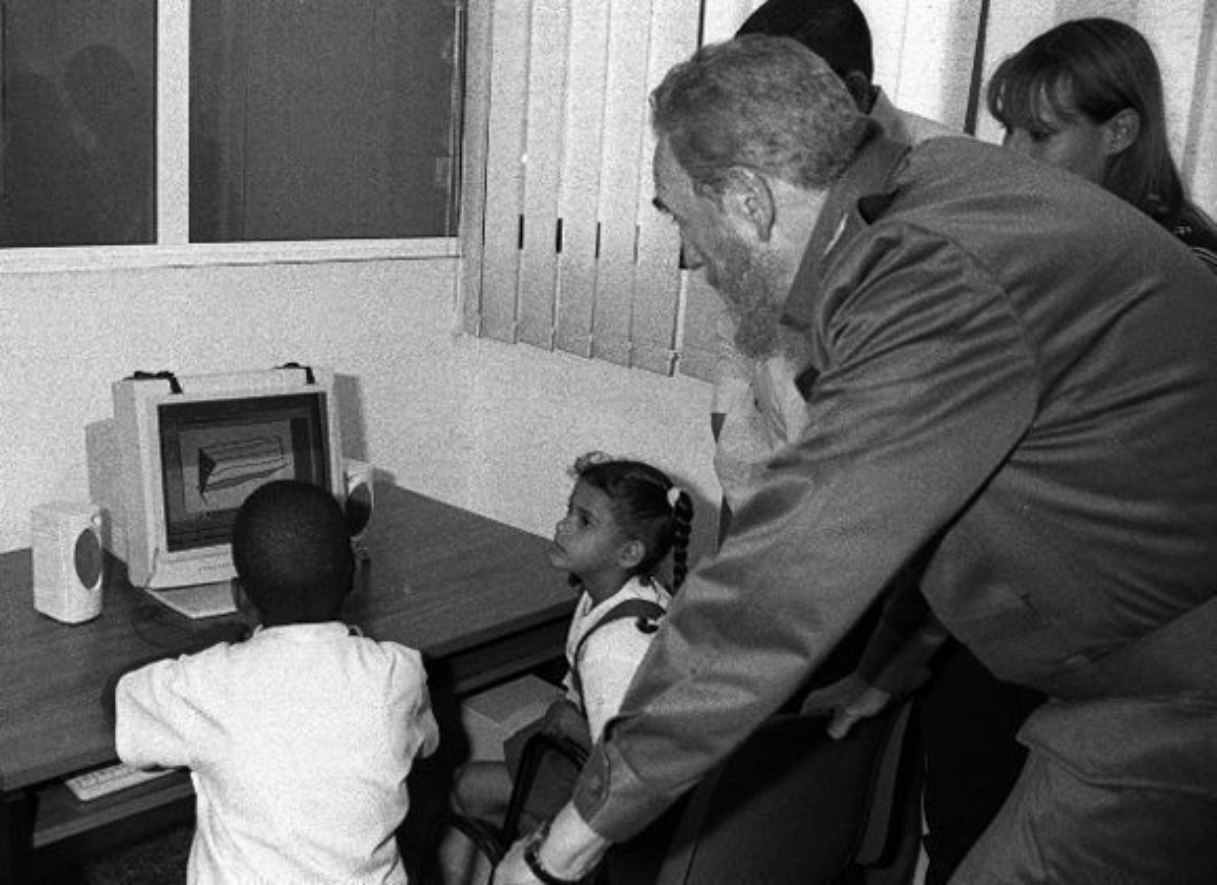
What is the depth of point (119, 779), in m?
1.896
